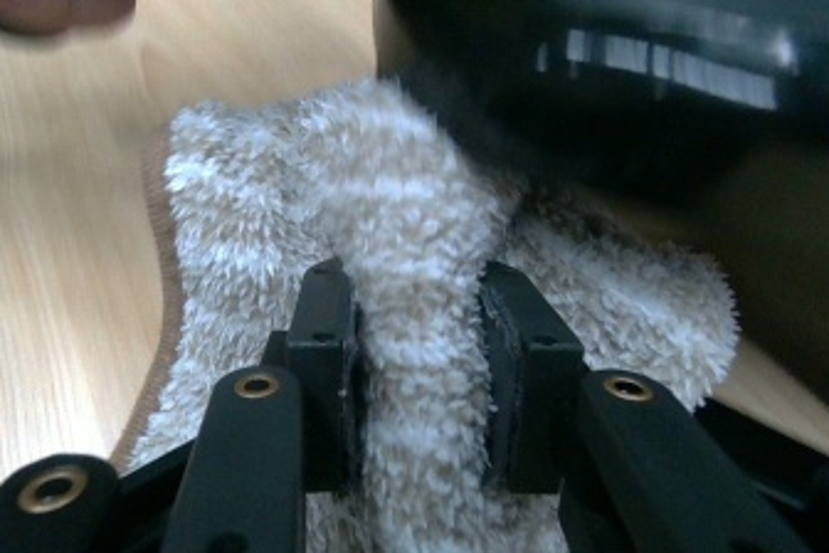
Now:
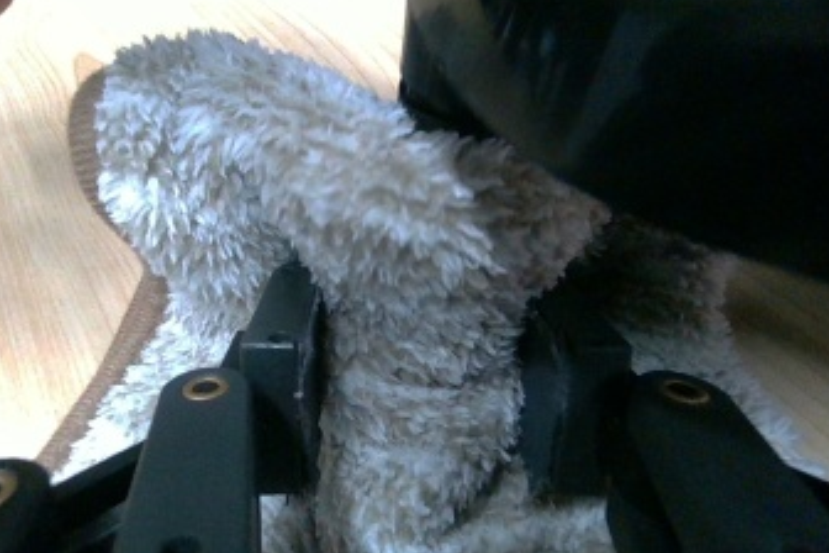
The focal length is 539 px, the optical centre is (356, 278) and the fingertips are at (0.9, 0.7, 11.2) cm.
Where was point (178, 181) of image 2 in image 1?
[233, 163]
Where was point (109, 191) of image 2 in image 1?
[175, 167]
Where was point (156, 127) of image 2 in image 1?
[218, 133]
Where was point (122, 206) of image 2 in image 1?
[183, 177]
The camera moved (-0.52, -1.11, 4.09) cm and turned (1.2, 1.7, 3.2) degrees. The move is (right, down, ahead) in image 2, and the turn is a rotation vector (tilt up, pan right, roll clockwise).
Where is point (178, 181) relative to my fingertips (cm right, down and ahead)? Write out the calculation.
In image 1: (233, 163)
Lens distortion: small
Corrected for the turn = (233, 163) rotated by (-1.2, -1.7, -3.2) degrees = (211, 181)
Parallax in x = 211 - 178 = 33 px
Pixels from centre = 211 - 356 = -145 px
Depth = (focal length * move right - pixels from centre * move ahead) / parallax = (539 * (-0.52) - (-145) * 4.09) / 33 = (-280.28 - (-593.05)) / 33 = 312.77 / 33 = 9.5 cm
Right of the camera = (x - centre x) * depth / focal length = (178 - 356) * 9.5 / 539 = -3.1 cm
Down from the camera = (y - centre y) * depth / focal length = (181 - 278) * 9.5 / 539 = -1.7 cm
Offset = (right, down, depth) - fingertips = (-3.1, -1.7, 9.5) - (0.9, 0.7, 11.2) = (-4.0, -2.4, -1.7) cm
Between the fingers? no
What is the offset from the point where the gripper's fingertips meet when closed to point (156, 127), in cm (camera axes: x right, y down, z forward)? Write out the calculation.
In image 1: (218, 133)
Lens distortion: small
Corrected for the turn = (218, 133) rotated by (-1.2, -1.7, -3.2) degrees = (194, 152)
Parallax in x = 194 - 156 = 38 px
Pixels from centre = 194 - 356 = -162 px
Depth = (focal length * move right - pixels from centre * move ahead) / parallax = (539 * (-0.52) - (-162) * 4.09) / 38 = (-280.28 - (-662.58)) / 38 = 382.3 / 38 = 10.1 cm
Right of the camera = (x - centre x) * depth / focal length = (156 - 356) * 10.1 / 539 = -3.7 cm
Down from the camera = (y - centre y) * depth / focal length = (127 - 278) * 10.1 / 539 = -2.8 cm
Offset = (right, down, depth) - fingertips = (-3.7, -2.8, 10.1) - (0.9, 0.7, 11.2) = (-4.6, -3.5, -1.1) cm
Between the fingers? no
